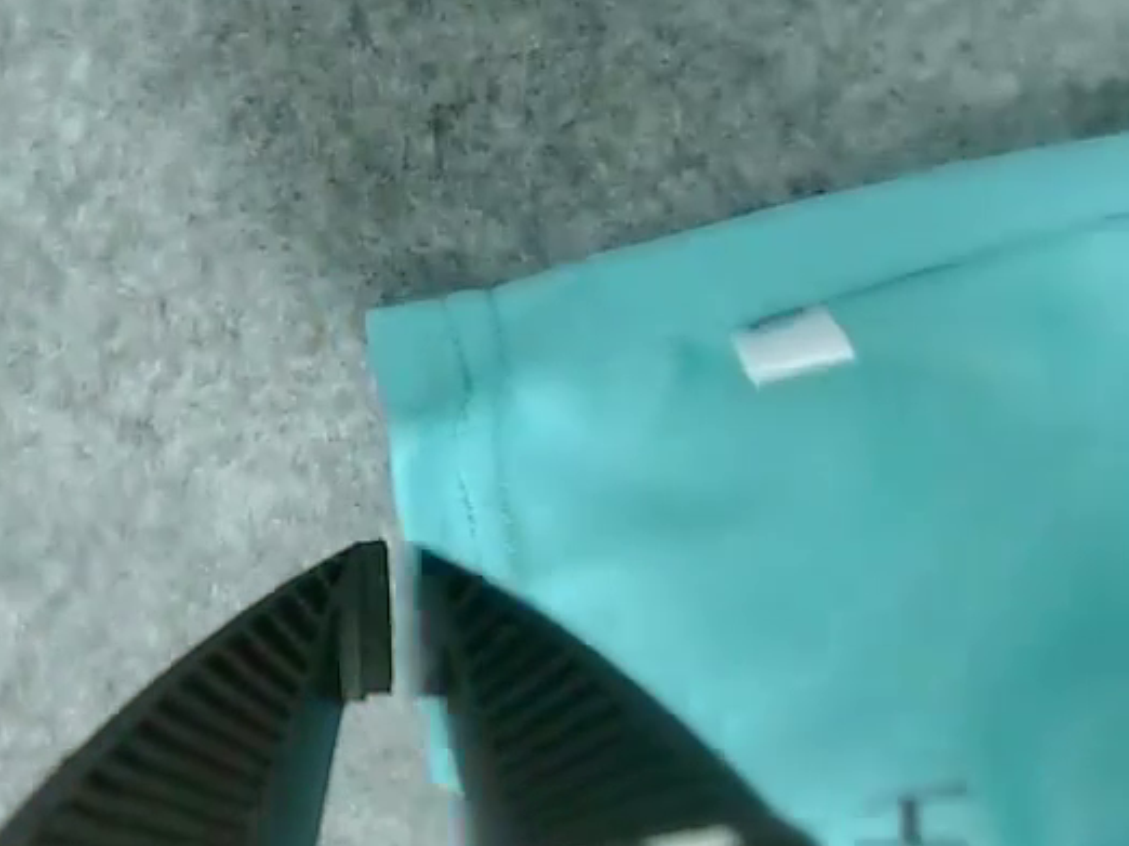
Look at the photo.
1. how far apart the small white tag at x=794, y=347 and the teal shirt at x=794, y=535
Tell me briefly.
roughly 3 centimetres
